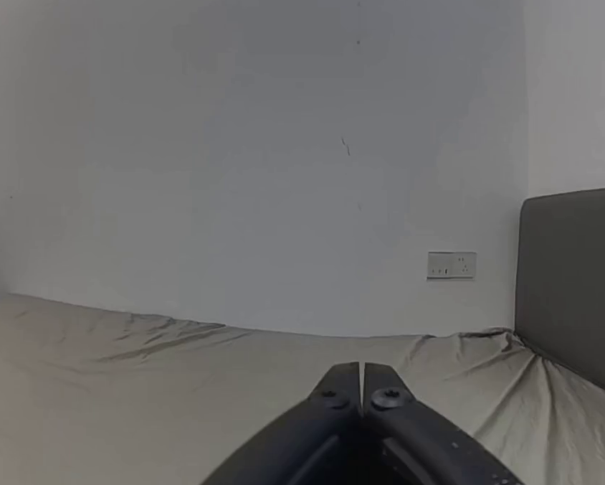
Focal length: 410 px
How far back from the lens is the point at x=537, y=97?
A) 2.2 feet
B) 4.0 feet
B

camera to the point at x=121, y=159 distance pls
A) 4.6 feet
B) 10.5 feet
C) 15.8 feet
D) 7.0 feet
A

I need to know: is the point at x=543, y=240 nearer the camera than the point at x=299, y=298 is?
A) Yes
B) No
A

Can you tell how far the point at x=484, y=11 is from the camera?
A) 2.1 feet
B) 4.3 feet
B

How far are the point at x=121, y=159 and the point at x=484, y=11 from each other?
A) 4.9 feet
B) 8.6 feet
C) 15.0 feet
A

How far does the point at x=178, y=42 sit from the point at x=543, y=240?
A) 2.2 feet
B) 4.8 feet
B

